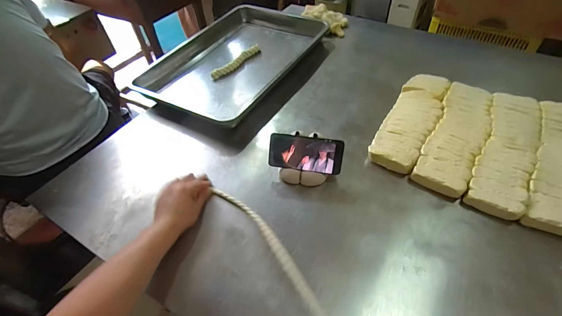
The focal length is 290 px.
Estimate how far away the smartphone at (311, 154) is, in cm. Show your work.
Opposite edges: (268, 149), (342, 158)
Actual size parallel to the image plane ≈ 16.6 cm
Size in pixels = sqrt((342 - 268)^2 + (158 - 149)^2) = 75 px
Distance from the camera = focal length * actual size / size in pixels = 290 * 16.6 / 75 = 64.2 cm
